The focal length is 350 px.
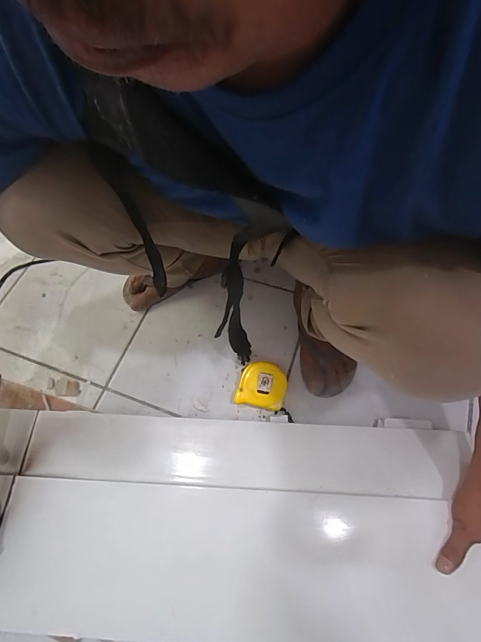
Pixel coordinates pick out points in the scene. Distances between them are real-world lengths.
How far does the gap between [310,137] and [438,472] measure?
500 mm

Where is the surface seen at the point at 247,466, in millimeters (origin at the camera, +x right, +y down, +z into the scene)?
(11, 212, 510)

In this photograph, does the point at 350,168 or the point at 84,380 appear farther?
the point at 84,380

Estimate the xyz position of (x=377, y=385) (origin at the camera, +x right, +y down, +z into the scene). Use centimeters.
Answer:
(23.5, 11.0, 60.1)

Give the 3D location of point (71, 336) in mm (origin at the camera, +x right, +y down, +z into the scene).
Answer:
(-322, 29, 666)

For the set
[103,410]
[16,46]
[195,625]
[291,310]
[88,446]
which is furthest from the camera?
[291,310]

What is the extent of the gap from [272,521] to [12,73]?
53.1 cm

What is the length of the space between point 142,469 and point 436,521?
414 millimetres

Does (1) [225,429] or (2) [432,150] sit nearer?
(2) [432,150]

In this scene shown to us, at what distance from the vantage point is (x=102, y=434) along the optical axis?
1.779 feet

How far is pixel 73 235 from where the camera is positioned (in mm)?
342

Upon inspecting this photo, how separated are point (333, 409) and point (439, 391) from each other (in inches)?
13.08

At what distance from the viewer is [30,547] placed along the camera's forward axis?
464mm

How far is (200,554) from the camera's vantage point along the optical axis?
1.500 feet

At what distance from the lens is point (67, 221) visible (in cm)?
32.9

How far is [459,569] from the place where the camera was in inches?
17.20

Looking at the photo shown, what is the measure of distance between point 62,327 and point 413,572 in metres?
0.680

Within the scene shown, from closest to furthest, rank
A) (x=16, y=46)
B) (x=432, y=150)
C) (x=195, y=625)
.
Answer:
(x=432, y=150) < (x=16, y=46) < (x=195, y=625)

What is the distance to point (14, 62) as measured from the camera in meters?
0.211

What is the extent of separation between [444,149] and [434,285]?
0.293 feet

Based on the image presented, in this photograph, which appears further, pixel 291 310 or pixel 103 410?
pixel 291 310

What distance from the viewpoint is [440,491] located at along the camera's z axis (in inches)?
19.19

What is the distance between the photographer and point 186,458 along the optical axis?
0.526 m
